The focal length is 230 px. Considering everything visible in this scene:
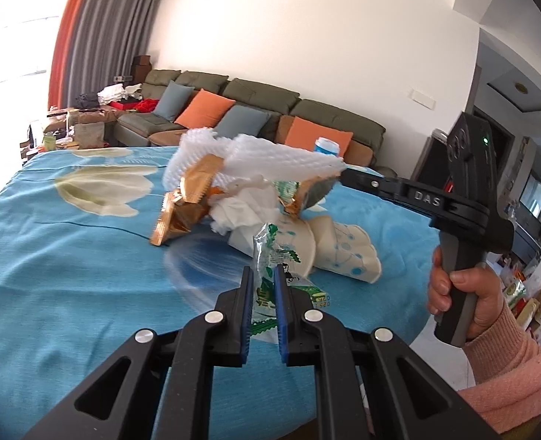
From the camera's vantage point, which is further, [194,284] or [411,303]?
[411,303]

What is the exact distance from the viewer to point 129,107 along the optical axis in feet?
6.294

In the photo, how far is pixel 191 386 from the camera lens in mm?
44

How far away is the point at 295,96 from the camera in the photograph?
161.7 centimetres

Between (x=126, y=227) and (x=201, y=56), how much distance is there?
2721mm

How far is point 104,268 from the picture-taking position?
0.490 ft

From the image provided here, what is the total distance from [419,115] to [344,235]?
66.27 inches

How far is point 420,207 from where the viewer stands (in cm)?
13.9

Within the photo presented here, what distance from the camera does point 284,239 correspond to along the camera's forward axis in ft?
0.674

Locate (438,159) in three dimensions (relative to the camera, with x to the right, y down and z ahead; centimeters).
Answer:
(112.8, -39.2, 118.1)

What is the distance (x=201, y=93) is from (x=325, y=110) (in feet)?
3.569

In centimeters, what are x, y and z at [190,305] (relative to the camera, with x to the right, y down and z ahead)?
(-5.9, 6.4, 15.5)

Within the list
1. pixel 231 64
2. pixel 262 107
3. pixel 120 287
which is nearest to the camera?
pixel 120 287

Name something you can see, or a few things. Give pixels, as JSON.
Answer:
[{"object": "blue floral tablecloth", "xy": [56, 271]}, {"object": "green-and-clear snack wrapper", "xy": [271, 260]}]

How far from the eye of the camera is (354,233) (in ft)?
0.842

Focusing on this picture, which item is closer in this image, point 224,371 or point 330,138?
point 224,371

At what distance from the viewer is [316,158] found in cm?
21.3

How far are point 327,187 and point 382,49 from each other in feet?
5.950
